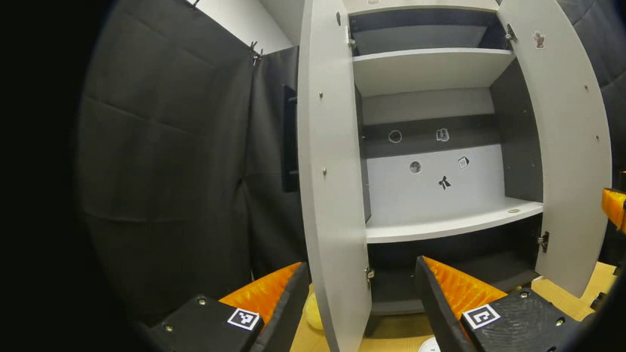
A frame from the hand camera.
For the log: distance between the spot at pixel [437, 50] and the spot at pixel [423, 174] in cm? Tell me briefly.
Close to 39.9 centimeters.

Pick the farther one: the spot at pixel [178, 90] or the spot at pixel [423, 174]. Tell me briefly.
I think the spot at pixel [178, 90].

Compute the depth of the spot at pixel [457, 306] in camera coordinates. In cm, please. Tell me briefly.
It's 9.4 centimeters away.

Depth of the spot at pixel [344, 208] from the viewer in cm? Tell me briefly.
Roughly 32.8 centimeters from the viewpoint.

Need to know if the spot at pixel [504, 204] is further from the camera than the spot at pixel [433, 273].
yes

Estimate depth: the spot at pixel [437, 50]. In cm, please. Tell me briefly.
Estimated at 42.9 centimeters.

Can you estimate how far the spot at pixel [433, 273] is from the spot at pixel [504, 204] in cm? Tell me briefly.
It's about 61.5 centimeters.

